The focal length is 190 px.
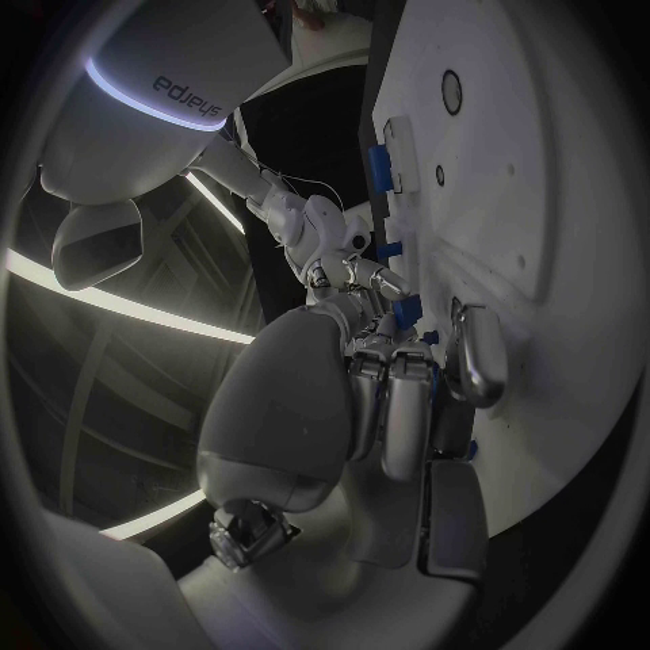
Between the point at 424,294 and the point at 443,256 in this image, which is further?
the point at 424,294

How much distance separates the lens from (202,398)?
221.7cm

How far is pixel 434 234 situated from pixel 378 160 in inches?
4.79

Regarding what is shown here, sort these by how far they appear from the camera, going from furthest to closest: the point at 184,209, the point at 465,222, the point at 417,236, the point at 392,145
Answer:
the point at 184,209 > the point at 417,236 > the point at 392,145 > the point at 465,222

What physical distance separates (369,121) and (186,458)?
3.154m

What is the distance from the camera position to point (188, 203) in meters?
1.688

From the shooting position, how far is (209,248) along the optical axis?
229.9cm

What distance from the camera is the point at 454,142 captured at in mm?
72

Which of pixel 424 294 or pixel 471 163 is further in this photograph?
pixel 424 294

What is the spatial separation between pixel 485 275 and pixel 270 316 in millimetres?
1576

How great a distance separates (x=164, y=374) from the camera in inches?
65.24

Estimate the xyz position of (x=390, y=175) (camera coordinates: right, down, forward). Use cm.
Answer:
(8.3, -16.1, 20.8)

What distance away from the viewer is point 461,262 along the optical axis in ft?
0.373

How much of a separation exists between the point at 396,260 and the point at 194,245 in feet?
9.003

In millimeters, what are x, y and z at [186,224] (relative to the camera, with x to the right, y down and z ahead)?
(-1872, -1077, 1867)

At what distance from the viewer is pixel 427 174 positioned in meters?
0.132

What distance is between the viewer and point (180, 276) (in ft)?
6.294

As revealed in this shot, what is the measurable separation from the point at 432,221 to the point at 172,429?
9.396ft

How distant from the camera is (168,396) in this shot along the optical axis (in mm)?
1724

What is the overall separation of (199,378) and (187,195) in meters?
1.925

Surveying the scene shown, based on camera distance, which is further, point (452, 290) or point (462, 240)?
point (452, 290)

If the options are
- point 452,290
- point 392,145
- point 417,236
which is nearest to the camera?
point 452,290

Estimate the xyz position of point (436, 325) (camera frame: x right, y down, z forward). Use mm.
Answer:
(120, -1, 186)
